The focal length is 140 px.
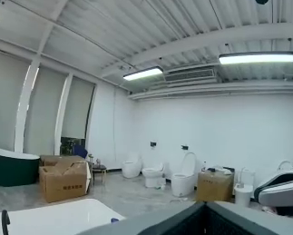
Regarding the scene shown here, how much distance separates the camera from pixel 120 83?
4556 millimetres

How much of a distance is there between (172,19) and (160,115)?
9.330 feet

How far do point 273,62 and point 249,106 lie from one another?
1126 millimetres

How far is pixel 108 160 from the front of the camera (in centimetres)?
444.6

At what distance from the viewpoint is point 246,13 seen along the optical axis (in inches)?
50.26

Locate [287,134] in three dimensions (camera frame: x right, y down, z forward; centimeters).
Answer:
(280.2, 27.2, 180.4)

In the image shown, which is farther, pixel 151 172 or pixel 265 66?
pixel 151 172

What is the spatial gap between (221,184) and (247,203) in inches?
27.30

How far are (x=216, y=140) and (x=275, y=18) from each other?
2.668 metres

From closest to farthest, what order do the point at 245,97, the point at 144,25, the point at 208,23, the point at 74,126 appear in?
the point at 208,23
the point at 144,25
the point at 245,97
the point at 74,126

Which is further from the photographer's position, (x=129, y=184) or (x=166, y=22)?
(x=129, y=184)

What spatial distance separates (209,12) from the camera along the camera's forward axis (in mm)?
1516

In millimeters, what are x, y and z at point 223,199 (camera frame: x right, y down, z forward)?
(1244, 1435, 1853)

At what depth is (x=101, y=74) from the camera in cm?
408.8

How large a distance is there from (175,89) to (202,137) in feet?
4.690

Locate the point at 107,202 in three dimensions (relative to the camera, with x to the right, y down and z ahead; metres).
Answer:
(-0.798, 1.477, 2.328)

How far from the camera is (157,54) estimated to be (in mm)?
2568

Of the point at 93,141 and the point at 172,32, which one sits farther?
the point at 93,141

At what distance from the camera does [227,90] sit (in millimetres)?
2865

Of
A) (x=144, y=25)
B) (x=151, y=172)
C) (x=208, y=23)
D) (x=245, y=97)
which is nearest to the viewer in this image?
(x=208, y=23)

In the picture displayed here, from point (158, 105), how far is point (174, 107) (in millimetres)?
646

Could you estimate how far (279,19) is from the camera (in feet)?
3.426

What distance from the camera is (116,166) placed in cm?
458.5
